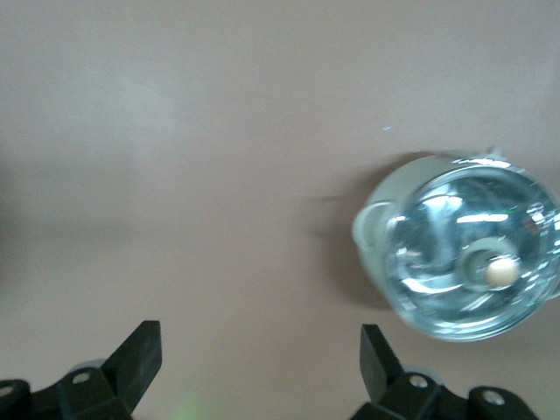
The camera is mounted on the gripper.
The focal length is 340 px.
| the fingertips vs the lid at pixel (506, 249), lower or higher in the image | lower |
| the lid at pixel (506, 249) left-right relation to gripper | right |
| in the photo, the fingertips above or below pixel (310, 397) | above |
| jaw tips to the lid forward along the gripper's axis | 9.0 inches |
